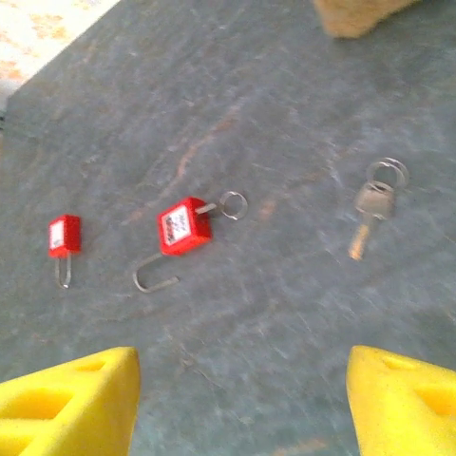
Input: What depth direction, closer to the camera or farther from it, takes the padlock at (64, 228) to the key?
Output: Closer.
Input: In the picture, would the key be moved right or left to get to the padlock?
Output: Left.
